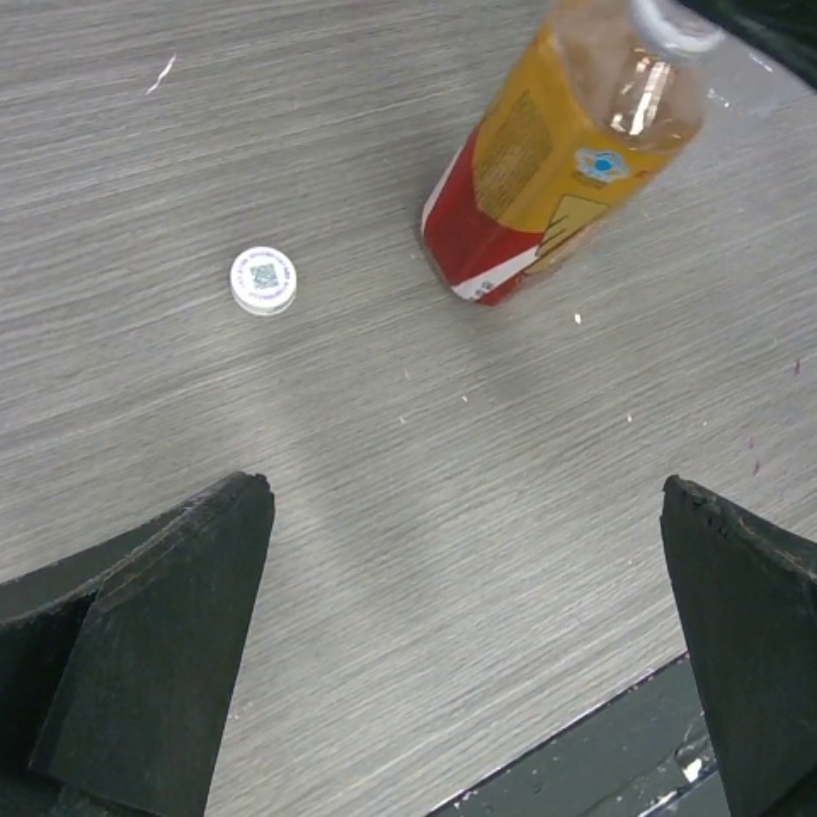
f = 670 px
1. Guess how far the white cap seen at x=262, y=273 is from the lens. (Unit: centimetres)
About 30.6 centimetres.
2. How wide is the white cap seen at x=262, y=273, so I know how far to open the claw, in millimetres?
29 millimetres
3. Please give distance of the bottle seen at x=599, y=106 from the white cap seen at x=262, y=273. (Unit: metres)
Approximately 0.171 metres.
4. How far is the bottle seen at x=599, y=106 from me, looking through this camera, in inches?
About 8.3 inches.
